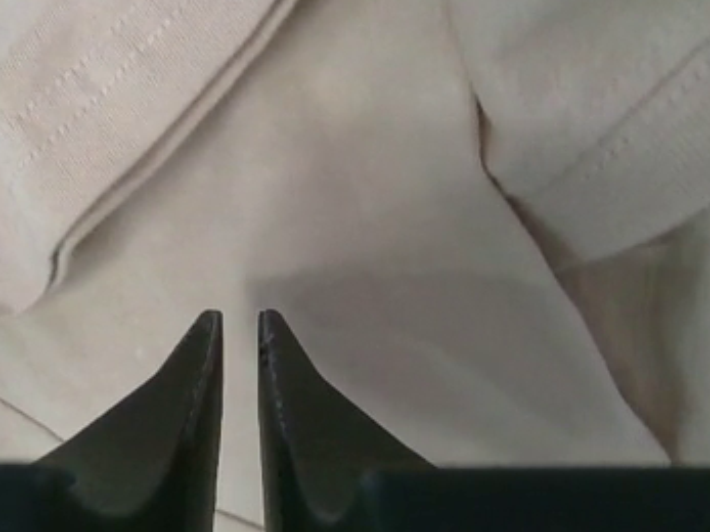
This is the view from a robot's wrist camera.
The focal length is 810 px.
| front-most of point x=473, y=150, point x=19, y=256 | Point x=473, y=150 |
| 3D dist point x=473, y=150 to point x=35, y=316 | 4.9 inches |
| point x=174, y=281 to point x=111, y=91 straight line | 1.8 inches |
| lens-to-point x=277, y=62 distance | 6.0 inches |
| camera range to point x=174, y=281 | 7.2 inches |
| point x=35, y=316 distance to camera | 8.0 inches |
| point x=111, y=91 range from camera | 6.4 inches |
